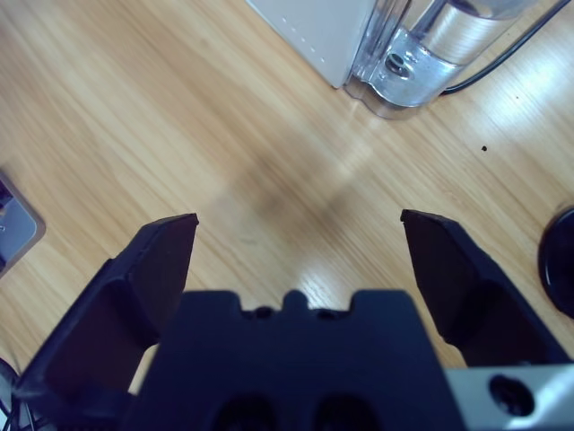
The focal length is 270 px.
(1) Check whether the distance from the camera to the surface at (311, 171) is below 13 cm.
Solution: No.
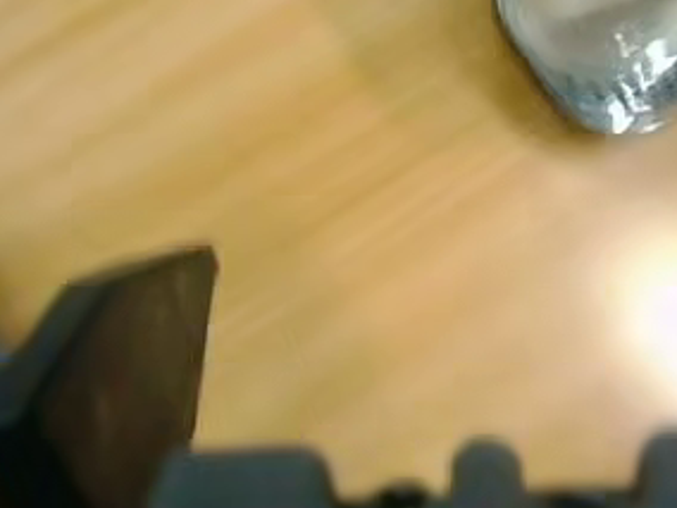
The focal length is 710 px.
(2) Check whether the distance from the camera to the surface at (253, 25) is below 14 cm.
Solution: No.
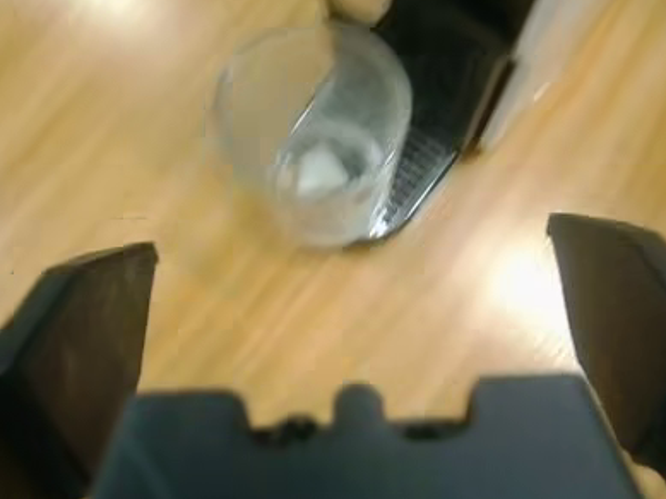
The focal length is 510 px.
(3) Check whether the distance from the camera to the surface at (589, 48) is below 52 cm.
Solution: Yes.
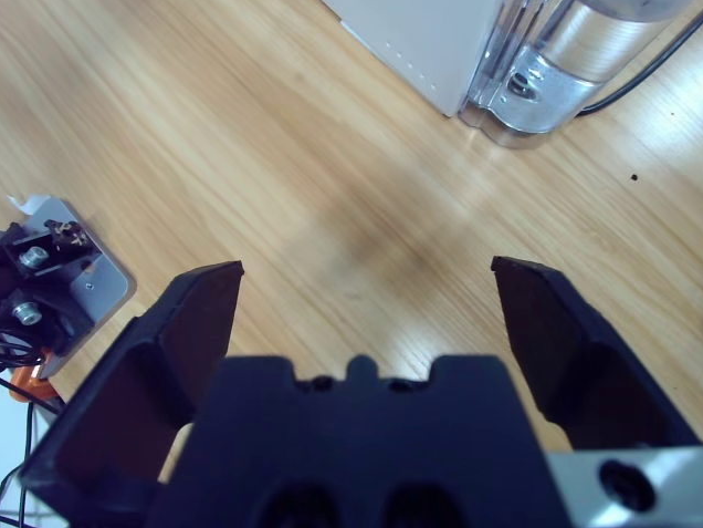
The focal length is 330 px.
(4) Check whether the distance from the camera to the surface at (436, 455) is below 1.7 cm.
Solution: No.
